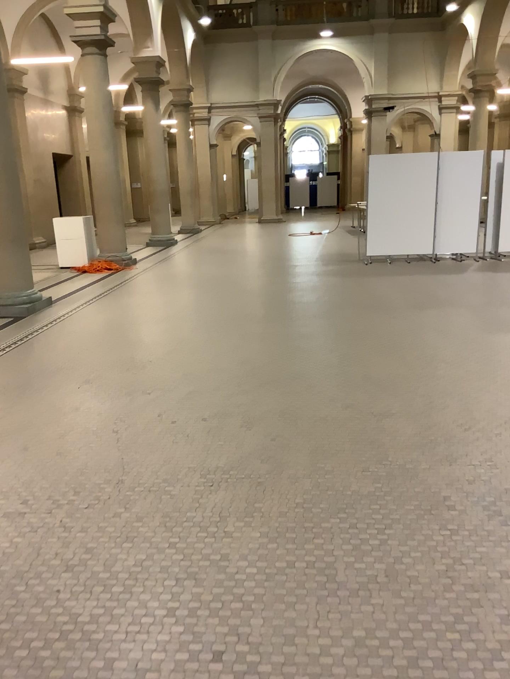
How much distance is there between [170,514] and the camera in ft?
8.75

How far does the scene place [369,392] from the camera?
13.4ft

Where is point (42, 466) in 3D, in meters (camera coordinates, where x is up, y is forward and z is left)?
(-0.76, 3.18, 1.19)

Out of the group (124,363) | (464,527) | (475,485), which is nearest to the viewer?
(464,527)

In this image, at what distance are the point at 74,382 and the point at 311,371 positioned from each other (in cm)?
190

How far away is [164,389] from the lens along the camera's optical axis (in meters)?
4.28

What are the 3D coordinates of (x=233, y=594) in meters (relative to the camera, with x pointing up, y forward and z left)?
(-0.99, 2.13, 0.08)

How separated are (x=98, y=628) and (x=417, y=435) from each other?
6.94ft

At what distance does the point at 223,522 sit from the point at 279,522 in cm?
26

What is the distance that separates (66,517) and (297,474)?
1.17 m

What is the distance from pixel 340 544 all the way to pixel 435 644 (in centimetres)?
60

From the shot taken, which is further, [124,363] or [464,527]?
[124,363]

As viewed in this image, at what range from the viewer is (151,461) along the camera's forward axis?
3.19 m

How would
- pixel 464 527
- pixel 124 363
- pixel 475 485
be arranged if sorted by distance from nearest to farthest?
pixel 464 527 → pixel 475 485 → pixel 124 363

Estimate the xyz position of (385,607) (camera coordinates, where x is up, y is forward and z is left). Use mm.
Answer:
(-995, 2037, -474)

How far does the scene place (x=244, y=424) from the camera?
3.63 meters

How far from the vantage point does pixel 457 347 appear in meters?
4.95

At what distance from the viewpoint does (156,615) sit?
6.68 ft

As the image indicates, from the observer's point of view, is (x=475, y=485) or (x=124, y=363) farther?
(x=124, y=363)

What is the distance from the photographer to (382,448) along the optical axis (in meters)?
3.23

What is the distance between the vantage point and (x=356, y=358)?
15.8 ft

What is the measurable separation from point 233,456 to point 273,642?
54.2 inches
